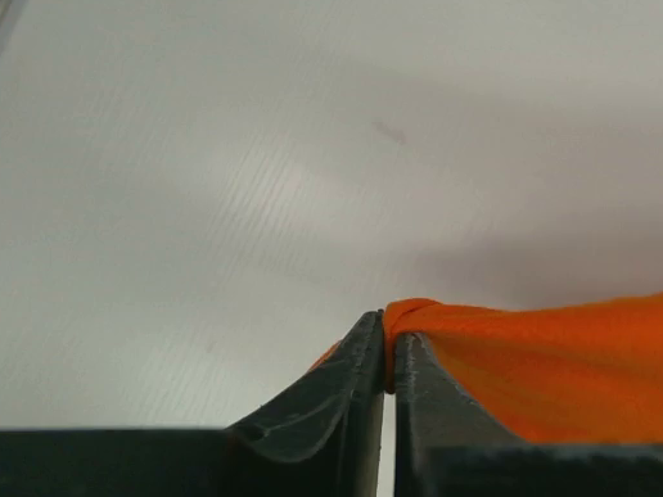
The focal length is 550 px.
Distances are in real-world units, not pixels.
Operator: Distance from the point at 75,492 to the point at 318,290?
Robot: Close to 33 centimetres.
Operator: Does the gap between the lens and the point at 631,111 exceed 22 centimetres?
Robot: Yes.
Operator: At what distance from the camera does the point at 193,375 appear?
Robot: About 37 centimetres.
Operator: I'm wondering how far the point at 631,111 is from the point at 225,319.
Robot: I'd say 30 centimetres.
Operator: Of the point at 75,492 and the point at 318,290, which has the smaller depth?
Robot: The point at 75,492.
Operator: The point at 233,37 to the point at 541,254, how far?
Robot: approx 24 centimetres
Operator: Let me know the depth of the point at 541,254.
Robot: Depth: 35 centimetres.
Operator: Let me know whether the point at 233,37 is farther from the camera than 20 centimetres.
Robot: Yes.
